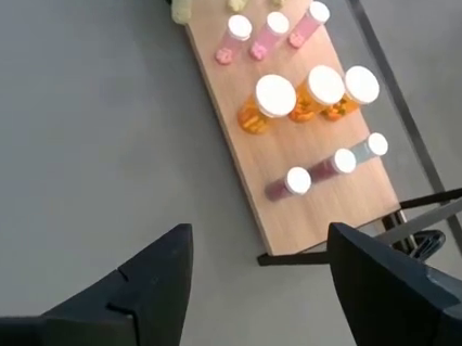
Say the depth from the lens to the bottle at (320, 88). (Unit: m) Maybe 0.373 metres.
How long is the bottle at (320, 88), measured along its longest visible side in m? around 0.072 metres
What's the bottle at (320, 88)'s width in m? It's about 0.042 metres across.
